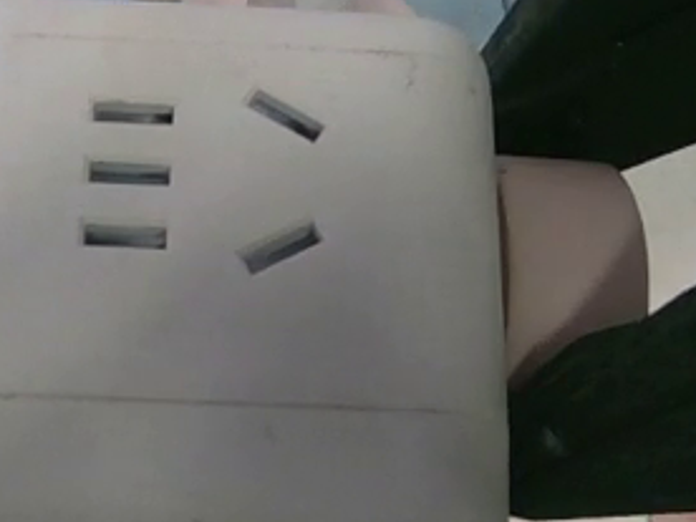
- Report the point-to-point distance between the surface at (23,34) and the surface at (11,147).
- Approximately 1.2 centimeters
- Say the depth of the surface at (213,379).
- Approximately 9.4 centimeters
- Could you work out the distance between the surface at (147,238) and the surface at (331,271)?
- Approximately 1.7 centimeters
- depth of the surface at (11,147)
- Approximately 9.9 centimeters
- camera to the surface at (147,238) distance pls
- Approximately 10.0 centimeters
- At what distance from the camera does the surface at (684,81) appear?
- Approximately 12.7 centimeters
